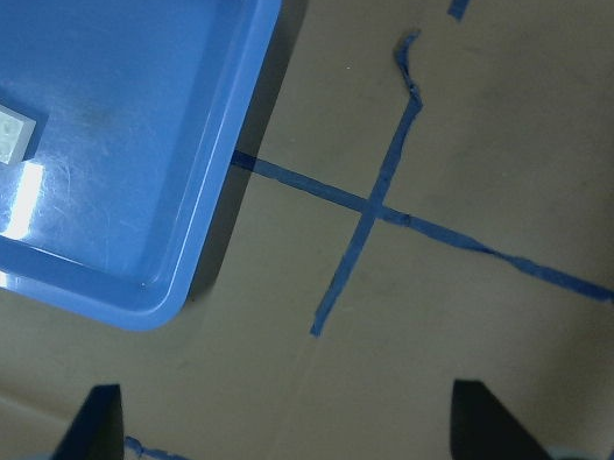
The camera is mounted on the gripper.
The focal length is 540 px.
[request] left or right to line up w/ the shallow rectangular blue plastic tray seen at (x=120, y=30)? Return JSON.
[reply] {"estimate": "left"}
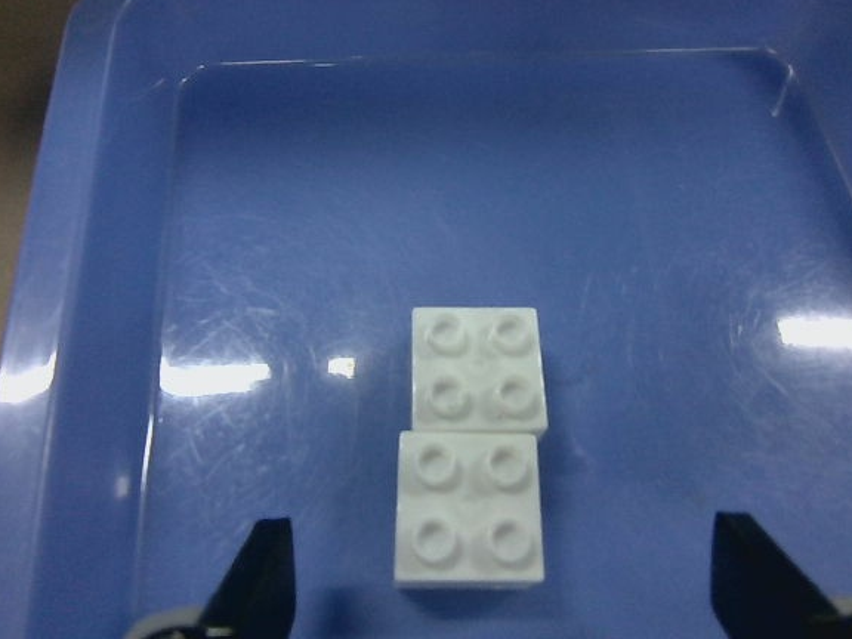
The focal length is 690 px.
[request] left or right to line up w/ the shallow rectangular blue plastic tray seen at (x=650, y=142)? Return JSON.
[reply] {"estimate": "right"}
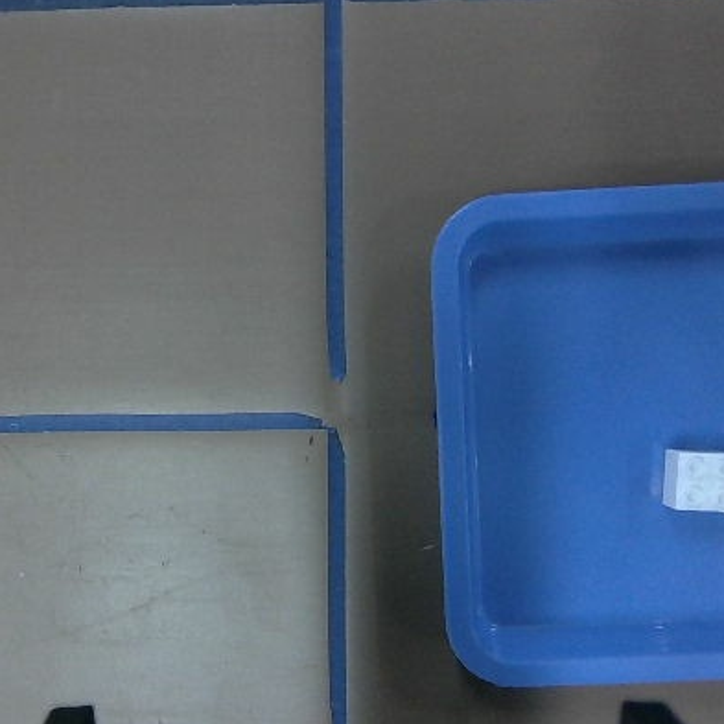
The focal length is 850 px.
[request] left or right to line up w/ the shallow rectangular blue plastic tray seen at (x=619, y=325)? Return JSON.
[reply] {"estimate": "right"}
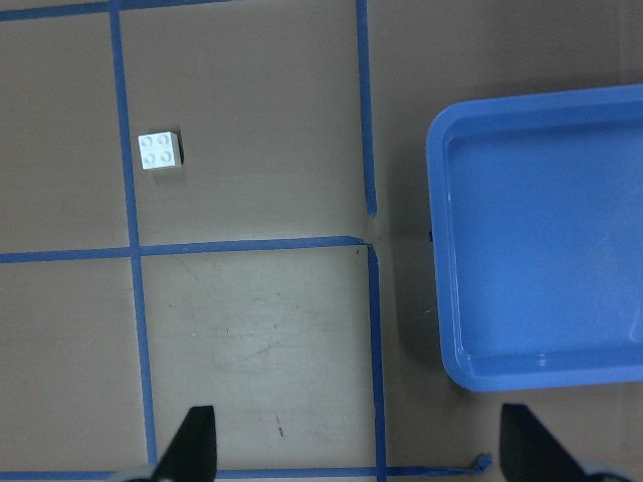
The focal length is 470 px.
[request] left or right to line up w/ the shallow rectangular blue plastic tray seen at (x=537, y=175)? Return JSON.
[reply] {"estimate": "right"}
